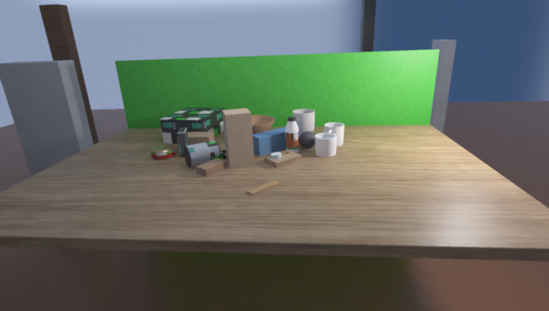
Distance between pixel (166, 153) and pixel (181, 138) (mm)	75
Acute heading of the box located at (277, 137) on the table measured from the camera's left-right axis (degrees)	35
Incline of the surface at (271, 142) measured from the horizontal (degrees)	90
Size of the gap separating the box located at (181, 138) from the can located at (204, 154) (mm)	63
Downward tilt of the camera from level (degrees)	20
